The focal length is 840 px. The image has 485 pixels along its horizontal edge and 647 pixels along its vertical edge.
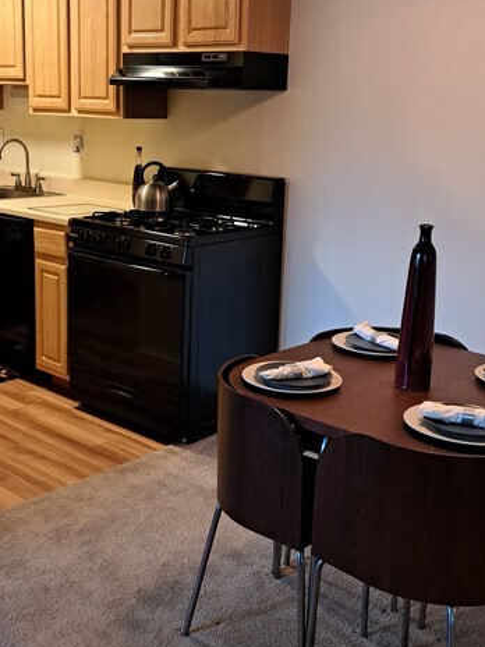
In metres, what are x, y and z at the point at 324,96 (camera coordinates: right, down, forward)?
(0.36, -1.01, 3.72)

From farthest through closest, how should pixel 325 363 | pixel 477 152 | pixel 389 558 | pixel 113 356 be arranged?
pixel 113 356
pixel 477 152
pixel 325 363
pixel 389 558

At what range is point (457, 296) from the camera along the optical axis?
11.3 ft

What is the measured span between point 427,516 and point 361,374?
22.6 inches

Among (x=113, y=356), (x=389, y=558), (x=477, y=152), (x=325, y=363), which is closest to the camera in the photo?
(x=389, y=558)

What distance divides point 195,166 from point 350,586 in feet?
7.53

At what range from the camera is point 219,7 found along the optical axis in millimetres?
3560

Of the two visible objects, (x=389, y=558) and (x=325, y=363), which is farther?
(x=325, y=363)

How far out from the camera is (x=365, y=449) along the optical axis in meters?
1.93

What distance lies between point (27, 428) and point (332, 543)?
220 cm

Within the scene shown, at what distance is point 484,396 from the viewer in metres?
2.27

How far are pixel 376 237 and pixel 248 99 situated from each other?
3.10ft

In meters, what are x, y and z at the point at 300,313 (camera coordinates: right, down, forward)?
(0.27, -0.05, 4.02)

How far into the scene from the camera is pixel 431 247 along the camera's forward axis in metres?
2.20

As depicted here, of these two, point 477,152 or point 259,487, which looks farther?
point 477,152

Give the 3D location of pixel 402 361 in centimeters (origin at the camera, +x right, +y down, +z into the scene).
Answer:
(42, 10, 229)

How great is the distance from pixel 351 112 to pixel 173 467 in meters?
1.70

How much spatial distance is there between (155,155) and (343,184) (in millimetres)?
1220

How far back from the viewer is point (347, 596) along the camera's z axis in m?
2.74

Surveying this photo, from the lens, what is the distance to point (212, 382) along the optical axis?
3.87 meters

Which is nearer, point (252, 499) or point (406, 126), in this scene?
point (252, 499)

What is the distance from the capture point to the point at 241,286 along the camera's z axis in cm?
385

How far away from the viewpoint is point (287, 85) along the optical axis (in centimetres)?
382
